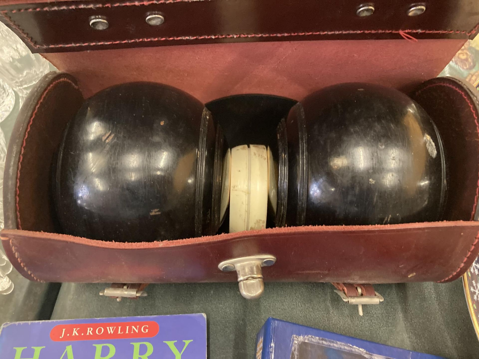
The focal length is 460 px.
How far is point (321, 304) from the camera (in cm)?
35.9
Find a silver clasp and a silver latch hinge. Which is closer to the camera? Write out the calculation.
Silver clasp: at (249, 273), depth ≈ 27.4 cm
Silver latch hinge: at (123, 292), depth ≈ 32.7 cm
Comparison: 27.4 < 32.7
Closer: silver clasp
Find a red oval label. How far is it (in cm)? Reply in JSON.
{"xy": [104, 330], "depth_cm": 33.4}
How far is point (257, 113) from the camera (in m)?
0.376
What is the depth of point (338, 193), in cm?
27.6
